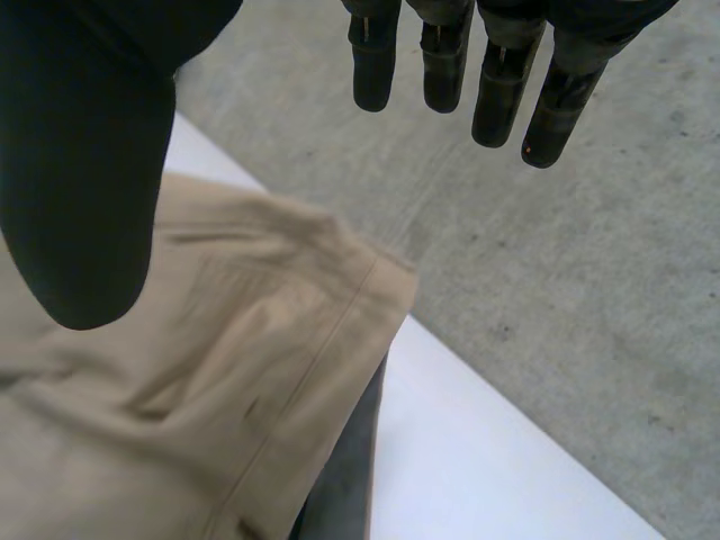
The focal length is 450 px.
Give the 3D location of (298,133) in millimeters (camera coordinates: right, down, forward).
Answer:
(-98, -228, 760)

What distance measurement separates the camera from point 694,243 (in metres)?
0.51

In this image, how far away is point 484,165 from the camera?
24.27 inches

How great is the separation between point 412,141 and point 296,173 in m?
0.22

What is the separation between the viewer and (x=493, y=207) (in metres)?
0.61

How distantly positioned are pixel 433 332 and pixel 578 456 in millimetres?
249

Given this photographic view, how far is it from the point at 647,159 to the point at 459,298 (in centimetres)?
29.1

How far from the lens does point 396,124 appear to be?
0.67 meters

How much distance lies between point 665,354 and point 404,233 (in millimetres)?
370

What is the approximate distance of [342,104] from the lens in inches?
28.19

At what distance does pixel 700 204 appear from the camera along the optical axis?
0.50 m

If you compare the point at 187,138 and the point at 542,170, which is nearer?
the point at 542,170

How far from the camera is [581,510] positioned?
499mm

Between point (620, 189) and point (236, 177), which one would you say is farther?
point (236, 177)

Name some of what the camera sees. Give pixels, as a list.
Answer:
- tan cloth (226,384)

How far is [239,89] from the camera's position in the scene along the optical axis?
818mm

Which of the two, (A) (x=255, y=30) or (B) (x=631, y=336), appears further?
(A) (x=255, y=30)

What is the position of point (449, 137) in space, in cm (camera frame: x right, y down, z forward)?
(13.4, -18.5, 63.6)
